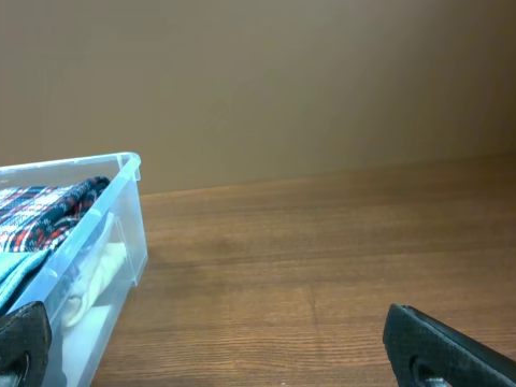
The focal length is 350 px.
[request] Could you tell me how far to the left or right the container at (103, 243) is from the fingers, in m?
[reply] 0.111 meters left.
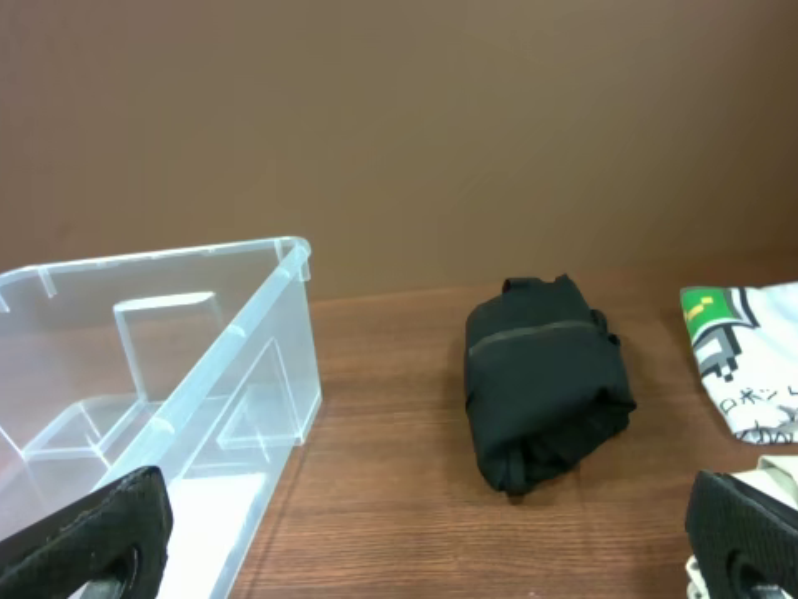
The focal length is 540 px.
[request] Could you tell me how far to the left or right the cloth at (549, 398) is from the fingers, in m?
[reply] 0.062 meters right.
